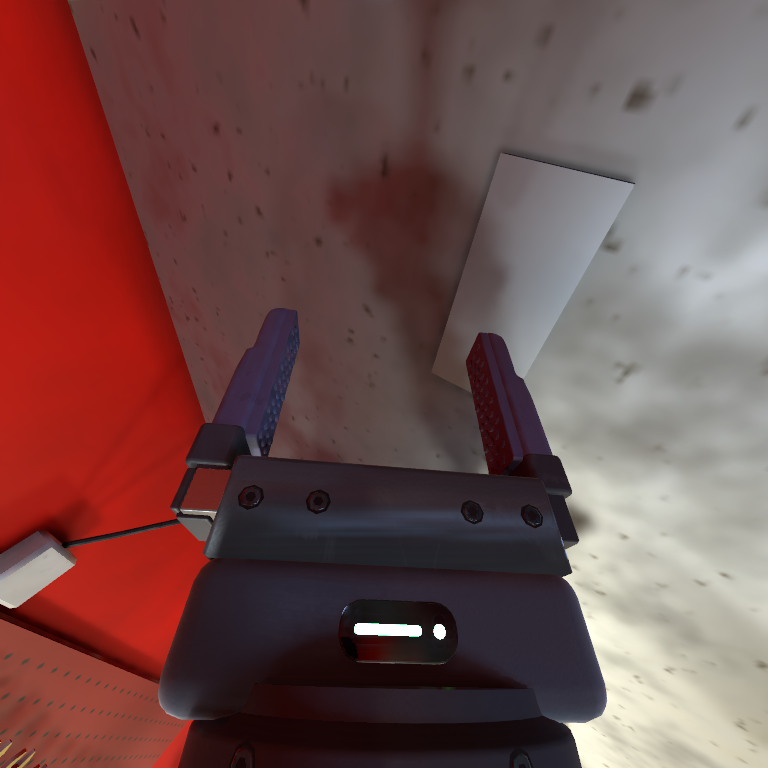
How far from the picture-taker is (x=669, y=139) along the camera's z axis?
10.9 cm

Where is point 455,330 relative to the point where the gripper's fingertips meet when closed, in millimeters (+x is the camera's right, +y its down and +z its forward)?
(39, -11, 53)

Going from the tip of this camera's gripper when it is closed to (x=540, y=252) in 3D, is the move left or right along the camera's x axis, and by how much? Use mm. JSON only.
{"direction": "right", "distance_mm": 66}

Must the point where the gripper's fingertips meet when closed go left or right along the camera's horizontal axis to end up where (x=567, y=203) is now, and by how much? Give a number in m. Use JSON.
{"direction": "right", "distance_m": 0.071}

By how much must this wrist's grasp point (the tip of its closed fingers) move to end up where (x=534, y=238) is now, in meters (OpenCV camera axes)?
(0.063, -0.044, 0.010)

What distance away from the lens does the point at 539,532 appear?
0.07 meters

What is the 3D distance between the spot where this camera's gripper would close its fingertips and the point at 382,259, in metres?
0.08

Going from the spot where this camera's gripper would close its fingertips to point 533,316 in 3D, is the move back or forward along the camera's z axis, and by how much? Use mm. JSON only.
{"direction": "forward", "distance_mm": 26}

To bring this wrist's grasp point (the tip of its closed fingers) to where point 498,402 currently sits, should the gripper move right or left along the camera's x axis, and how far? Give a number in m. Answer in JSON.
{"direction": "right", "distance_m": 0.035}

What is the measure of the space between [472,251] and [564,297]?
0.05 meters

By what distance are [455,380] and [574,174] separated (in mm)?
113

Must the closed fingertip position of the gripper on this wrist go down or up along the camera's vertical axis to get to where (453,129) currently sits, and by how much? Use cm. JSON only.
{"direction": "up", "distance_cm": 9.2}

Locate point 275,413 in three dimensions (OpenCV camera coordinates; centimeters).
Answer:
(-3.3, 0.9, 10.0)

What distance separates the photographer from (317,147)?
0.18 m

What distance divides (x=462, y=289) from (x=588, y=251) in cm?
5.6

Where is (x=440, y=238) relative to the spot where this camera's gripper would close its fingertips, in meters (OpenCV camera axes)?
(0.028, -0.056, 0.038)

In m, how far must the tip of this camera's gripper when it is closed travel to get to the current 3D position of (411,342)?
0.09

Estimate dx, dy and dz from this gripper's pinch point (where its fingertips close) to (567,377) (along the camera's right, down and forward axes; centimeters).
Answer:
(9.3, 1.5, 3.8)

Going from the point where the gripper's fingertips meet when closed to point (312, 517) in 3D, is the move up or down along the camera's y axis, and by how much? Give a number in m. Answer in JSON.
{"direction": "down", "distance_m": 0.044}

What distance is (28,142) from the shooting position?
26.5cm
